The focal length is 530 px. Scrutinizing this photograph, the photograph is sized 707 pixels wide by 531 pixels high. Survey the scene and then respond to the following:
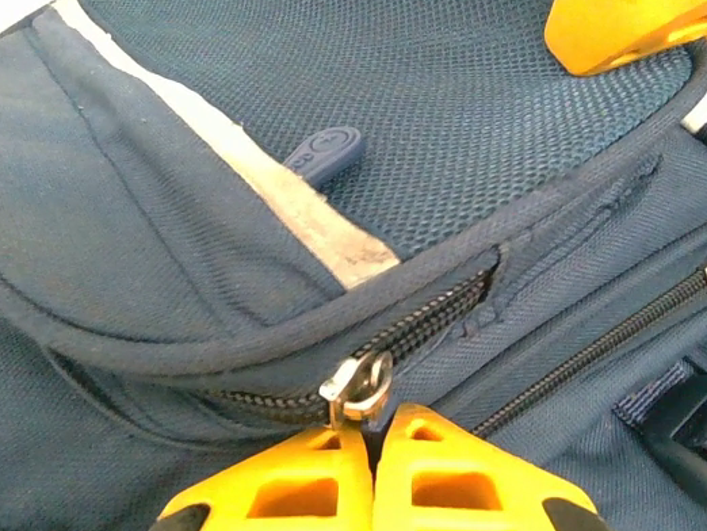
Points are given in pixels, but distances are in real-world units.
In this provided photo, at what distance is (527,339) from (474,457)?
40 millimetres

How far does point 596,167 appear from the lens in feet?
0.32

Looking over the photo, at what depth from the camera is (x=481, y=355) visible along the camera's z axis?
0.329 ft

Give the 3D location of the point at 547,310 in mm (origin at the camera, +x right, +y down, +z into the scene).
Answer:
(39, 9, 106)

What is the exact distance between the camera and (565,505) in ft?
0.20

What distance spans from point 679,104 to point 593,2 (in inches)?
1.13

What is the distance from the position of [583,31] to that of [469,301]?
6.9 cm

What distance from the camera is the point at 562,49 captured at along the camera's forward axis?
0.12 m

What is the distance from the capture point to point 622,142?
0.10 meters

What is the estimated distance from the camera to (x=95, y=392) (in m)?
0.10

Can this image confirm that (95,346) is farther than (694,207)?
No

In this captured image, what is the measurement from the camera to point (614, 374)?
125 mm

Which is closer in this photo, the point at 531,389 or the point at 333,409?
the point at 333,409

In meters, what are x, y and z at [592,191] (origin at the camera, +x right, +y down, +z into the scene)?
(0.045, -0.014, 0.098)

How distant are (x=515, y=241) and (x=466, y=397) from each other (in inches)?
1.27

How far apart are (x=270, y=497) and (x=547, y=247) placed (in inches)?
2.61

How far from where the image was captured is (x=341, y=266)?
0.09 metres

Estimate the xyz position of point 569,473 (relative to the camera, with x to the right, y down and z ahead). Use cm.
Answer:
(5.3, 5.1, 13.0)

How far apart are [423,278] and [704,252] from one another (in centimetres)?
8.7

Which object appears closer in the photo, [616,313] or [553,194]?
[553,194]

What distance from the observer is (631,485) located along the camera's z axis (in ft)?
0.44
